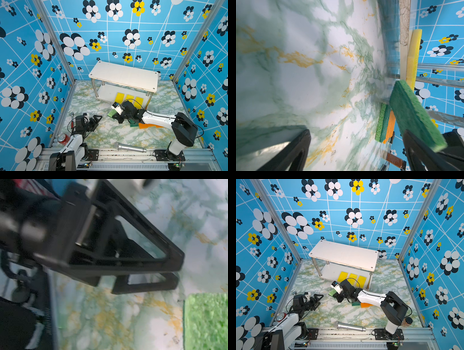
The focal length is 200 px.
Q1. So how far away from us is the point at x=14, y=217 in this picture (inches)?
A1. 8.6

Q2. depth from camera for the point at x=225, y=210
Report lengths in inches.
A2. 9.7

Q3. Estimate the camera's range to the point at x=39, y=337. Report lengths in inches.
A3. 13.6

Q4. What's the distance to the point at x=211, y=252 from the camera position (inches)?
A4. 9.2

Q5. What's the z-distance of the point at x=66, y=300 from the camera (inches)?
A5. 14.5

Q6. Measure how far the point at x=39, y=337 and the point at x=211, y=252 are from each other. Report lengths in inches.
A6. 10.5

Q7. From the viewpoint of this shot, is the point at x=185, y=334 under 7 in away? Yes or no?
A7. Yes

